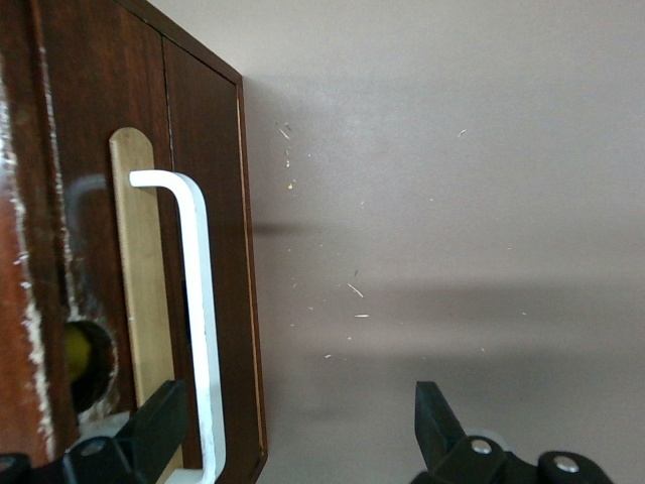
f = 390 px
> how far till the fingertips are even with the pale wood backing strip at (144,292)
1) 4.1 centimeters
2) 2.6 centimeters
2
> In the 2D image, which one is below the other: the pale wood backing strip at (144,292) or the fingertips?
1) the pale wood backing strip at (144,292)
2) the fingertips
2
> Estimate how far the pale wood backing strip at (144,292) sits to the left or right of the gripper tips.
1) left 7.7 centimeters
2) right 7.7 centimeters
1
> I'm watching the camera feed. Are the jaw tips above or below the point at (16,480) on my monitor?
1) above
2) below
1
